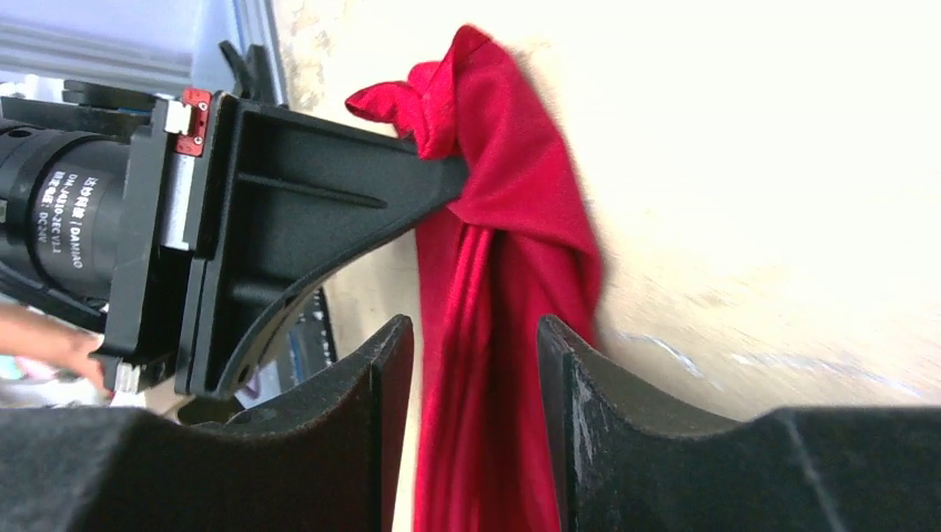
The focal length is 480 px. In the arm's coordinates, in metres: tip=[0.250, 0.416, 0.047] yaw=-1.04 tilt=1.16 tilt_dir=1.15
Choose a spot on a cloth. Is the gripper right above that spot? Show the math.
Cloth: at (507, 249)
Going straight down, the gripper lands at: (533, 316)
Offset right in the image: about -0.010 m
Offset up in the image: about 0.023 m
Image right, in the arm's axes = (cos(yaw), sin(yaw)) = (cos(-1.04), sin(-1.04)) = (0.506, -0.862)
Image up, in the arm's axes = (-sin(yaw), cos(yaw)) = (0.862, 0.506)
Move = offset right * image right + offset up * image up = -0.010 * (0.506, -0.862) + 0.023 * (0.862, 0.506) = (0.015, 0.020) m
Target = tip + move = (0.250, 0.416) + (0.015, 0.020) = (0.265, 0.436) m
Length of the move = sqrt(0.015^2 + 0.020^2) = 0.025 m
Lined up (within 0.02 m)? 0.025 >= 0.02, so no
